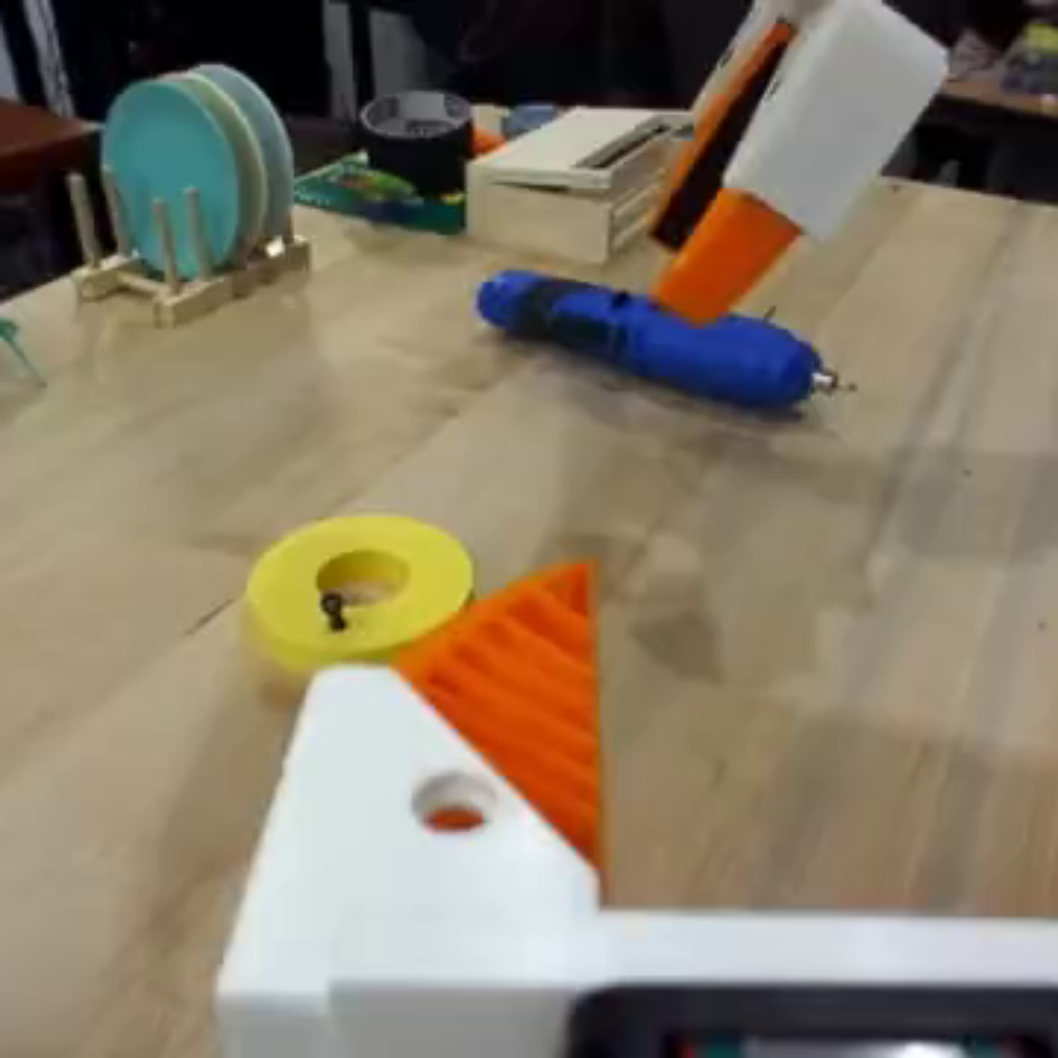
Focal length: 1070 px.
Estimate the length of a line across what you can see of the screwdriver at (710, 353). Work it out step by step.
Actual size ≈ 21.7 cm
Edge pixels: (481, 296), (843, 387)
Size in the image = √((843 - 481)² + (387 - 296)²) = 373 px
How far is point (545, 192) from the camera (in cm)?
73.5
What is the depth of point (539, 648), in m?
0.164
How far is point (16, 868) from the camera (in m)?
0.332
